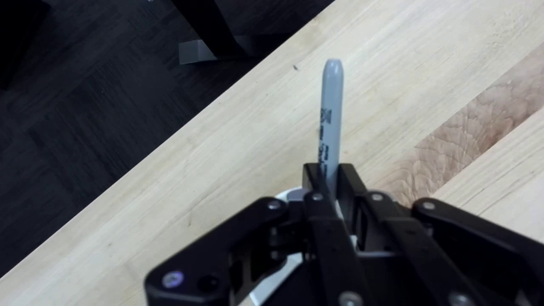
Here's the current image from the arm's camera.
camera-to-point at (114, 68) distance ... 1253 millimeters
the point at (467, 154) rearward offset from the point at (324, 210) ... 160 millimeters
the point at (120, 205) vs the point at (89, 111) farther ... The point at (89, 111)
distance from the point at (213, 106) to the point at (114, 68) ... 1155 millimeters
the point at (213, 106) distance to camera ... 300 millimeters
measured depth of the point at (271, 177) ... 292 millimeters
